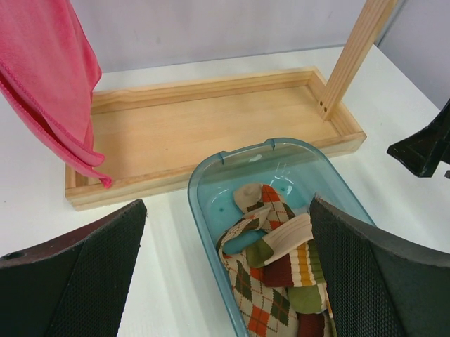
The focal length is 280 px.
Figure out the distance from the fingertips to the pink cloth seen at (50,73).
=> 0.320 meters
